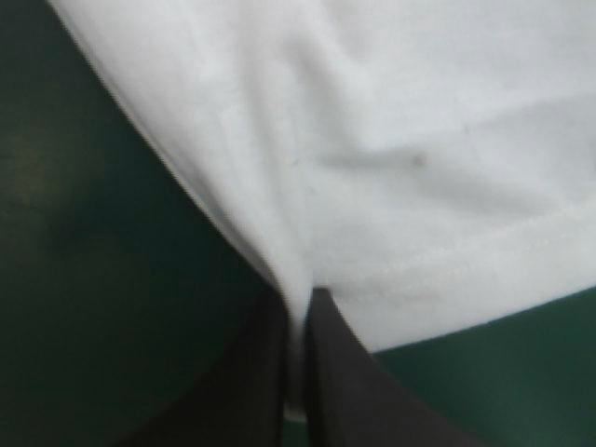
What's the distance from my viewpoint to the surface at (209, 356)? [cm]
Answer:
about 11.5 centimeters
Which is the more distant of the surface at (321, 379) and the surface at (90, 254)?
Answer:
the surface at (90, 254)
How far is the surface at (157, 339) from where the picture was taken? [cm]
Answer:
about 11.0 centimeters
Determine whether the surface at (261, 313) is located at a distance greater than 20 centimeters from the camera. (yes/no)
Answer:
no
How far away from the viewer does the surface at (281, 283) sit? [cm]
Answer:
about 10.9 centimeters
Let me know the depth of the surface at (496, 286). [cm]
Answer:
about 12.0 centimeters
